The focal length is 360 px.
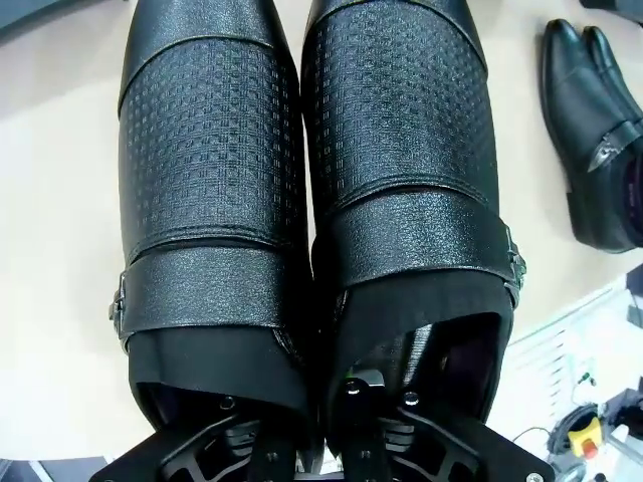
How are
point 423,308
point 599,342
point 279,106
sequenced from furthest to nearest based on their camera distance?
point 599,342 > point 279,106 > point 423,308

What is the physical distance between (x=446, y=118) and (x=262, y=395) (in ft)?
0.34

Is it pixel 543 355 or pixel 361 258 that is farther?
pixel 543 355

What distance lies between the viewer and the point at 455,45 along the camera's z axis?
0.12m

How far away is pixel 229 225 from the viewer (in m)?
0.11

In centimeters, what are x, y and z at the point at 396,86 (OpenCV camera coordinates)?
(2.5, -5.3, 11.1)

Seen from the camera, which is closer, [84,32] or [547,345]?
[84,32]

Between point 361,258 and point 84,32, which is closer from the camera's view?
point 361,258

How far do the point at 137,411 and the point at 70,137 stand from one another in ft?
0.80

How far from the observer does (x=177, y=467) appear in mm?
86

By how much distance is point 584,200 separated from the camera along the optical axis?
0.32 m

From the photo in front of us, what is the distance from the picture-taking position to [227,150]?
111mm

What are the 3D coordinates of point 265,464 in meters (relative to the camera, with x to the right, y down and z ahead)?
(-0.014, 0.056, 0.082)

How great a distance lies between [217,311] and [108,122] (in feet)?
0.75

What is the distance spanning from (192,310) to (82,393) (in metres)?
0.27

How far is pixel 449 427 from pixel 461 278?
0.04 m

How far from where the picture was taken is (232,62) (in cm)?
11.4

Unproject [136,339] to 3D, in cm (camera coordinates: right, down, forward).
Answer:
(-5.8, 2.9, 10.2)

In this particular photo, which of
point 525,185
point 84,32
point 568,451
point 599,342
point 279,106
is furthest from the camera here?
point 568,451

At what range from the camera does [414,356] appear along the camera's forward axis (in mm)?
117

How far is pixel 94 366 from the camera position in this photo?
26.4 centimetres

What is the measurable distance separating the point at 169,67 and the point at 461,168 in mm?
108

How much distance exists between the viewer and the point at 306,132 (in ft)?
0.44
